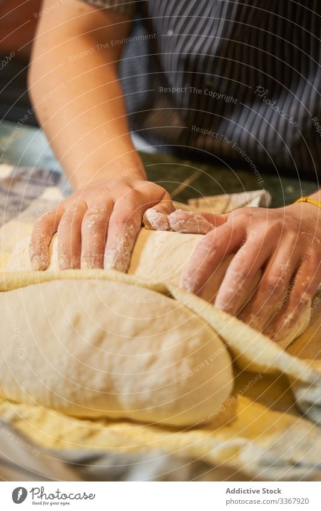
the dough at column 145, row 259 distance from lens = 68.5 centimeters
